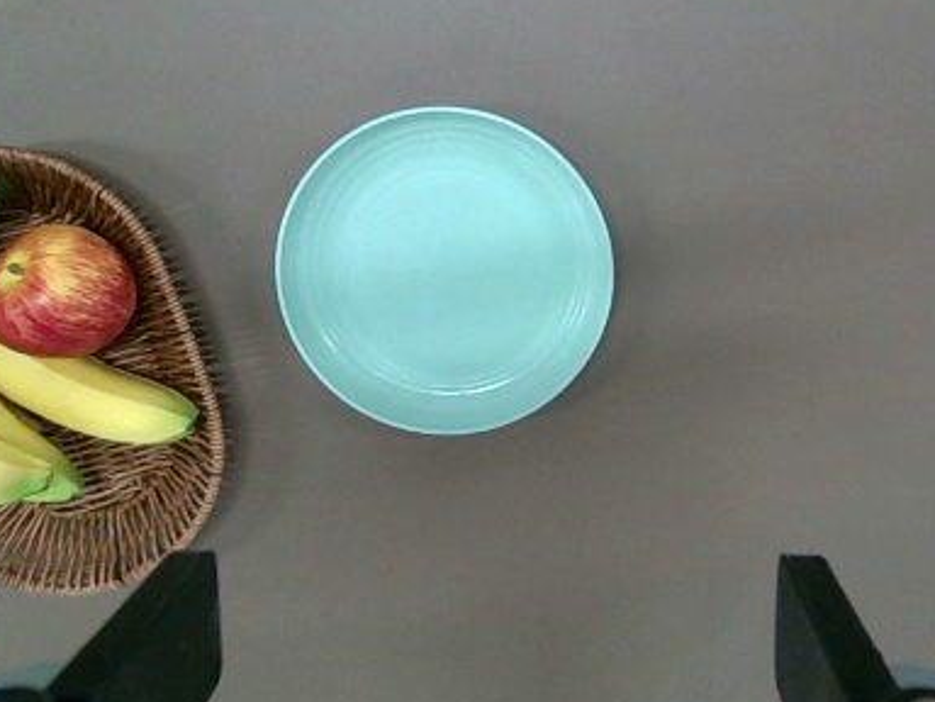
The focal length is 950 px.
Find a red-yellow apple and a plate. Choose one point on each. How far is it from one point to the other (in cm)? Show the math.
Red-yellow apple: pixel (57, 298), depth ≈ 50.2 cm
Plate: pixel (441, 242), depth ≈ 57.2 cm
Offset in the image plane ≈ 20.0 cm
Depth offset = 57.2 - 50.2 = 7.0 cm
Distance = sqrt(offset in the image plane^2 + depth offset^2) = sqrt(20.0^2 + 7.0^2) = 21.2 cm
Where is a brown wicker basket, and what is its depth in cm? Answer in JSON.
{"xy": [144, 505], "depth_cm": 58.9}
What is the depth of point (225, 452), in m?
0.596
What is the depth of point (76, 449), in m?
0.583
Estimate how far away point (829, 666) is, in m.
0.118
